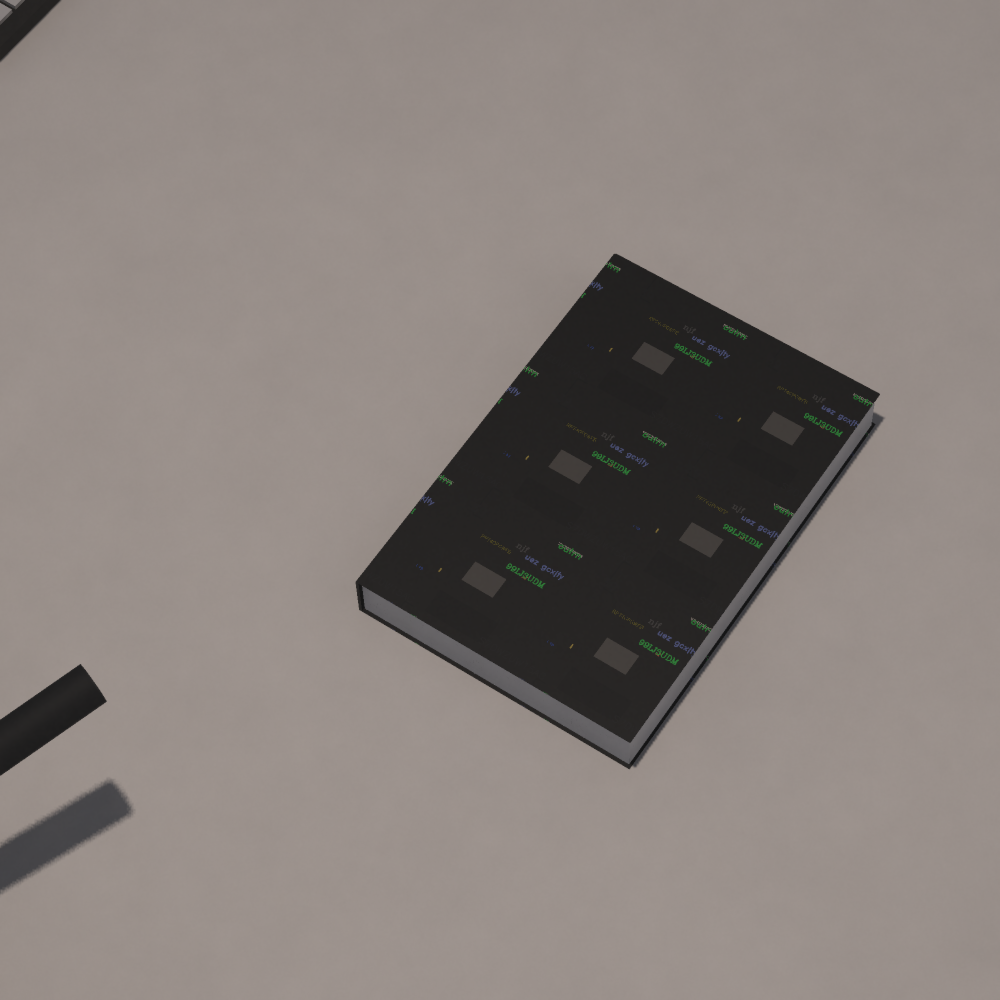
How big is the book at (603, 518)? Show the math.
Real span ≈ 25.1 cm
Edges: (486, 684), (744, 322)
Span in the image = sqrt((744 - 486)^2 + (684 - 322)^2) = 445 px
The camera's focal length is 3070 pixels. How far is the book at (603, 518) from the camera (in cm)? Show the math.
Distance from the camera = focal length * real span / span in the image = 3070 * 25.1 / 445 = 173.2 cm
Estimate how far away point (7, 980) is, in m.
1.528
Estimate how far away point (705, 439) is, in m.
1.642
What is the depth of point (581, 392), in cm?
165.9
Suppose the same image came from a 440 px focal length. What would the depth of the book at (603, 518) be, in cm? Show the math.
Distance from the camera = focal length * real span / span in the image = 440 * 25.1 / 445 = 24.8 cm
